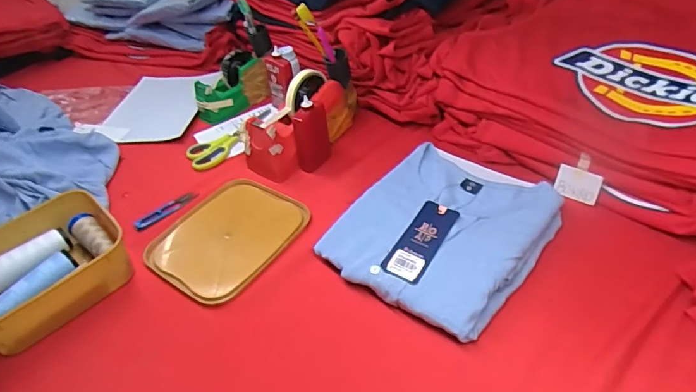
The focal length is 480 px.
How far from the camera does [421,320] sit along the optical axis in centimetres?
52.8

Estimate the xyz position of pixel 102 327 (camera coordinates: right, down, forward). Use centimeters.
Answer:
(-29.0, 15.5, 55.1)

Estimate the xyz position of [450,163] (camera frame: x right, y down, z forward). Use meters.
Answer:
(0.144, -0.046, 0.691)

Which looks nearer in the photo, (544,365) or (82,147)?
(544,365)

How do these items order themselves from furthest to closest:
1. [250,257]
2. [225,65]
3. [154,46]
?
[154,46] > [225,65] > [250,257]

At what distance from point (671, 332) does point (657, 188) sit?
177 millimetres

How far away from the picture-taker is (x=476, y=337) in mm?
509

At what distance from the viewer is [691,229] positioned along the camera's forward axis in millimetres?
568

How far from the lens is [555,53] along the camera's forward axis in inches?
27.05

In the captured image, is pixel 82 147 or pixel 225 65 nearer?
pixel 82 147

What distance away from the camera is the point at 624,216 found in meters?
0.623

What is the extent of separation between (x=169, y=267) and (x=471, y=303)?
0.391m

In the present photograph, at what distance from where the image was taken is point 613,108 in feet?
2.076

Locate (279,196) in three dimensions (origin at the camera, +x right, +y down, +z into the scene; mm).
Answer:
(-101, 1, 702)

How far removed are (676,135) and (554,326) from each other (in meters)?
0.269

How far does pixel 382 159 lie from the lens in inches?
30.20

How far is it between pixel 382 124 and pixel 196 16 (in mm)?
522

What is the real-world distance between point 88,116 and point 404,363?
2.599 feet

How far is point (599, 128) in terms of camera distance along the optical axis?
24.62 inches

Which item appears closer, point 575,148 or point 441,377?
point 441,377

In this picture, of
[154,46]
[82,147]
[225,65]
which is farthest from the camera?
[154,46]

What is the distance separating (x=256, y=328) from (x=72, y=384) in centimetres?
20.6

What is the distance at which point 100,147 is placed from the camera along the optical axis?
0.811 meters
